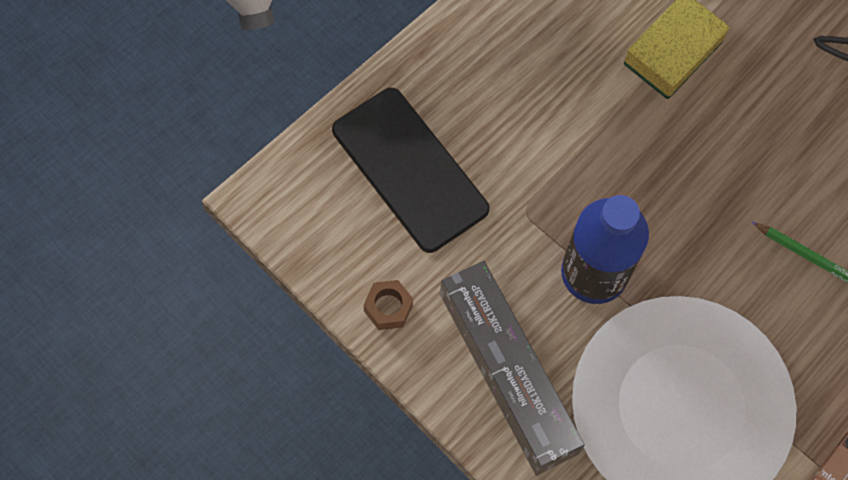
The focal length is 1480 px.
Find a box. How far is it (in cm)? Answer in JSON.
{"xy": [510, 368], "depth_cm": 126.9}
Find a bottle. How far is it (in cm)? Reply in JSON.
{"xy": [604, 249], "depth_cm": 122.5}
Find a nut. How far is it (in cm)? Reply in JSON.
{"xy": [390, 290], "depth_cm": 131.7}
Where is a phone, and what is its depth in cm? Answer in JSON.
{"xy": [410, 170], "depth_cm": 136.5}
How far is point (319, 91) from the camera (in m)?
2.317
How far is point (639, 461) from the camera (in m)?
1.276
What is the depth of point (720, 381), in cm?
130.7
